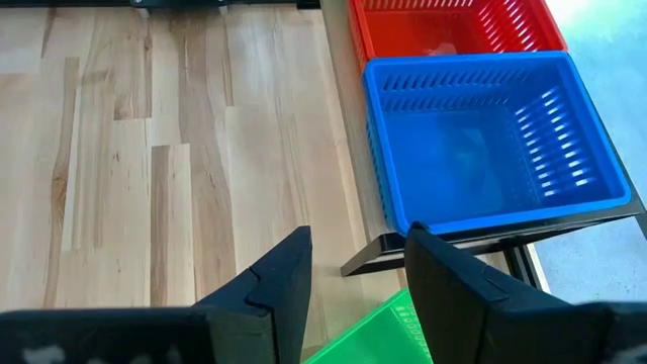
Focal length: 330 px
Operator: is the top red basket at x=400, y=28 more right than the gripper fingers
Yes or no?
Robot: yes
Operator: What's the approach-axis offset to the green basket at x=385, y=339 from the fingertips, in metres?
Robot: 0.177 m
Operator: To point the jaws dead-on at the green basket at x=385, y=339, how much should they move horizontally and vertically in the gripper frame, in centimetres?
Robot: right: 4.7 cm, down: 22.8 cm
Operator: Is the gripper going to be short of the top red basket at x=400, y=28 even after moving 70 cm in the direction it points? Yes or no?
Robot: no
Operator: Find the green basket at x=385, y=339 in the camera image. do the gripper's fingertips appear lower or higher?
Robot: higher
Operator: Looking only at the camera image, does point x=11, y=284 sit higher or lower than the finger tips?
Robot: lower
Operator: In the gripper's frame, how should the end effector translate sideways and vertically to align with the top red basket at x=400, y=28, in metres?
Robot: right: 0.066 m, up: 0.088 m
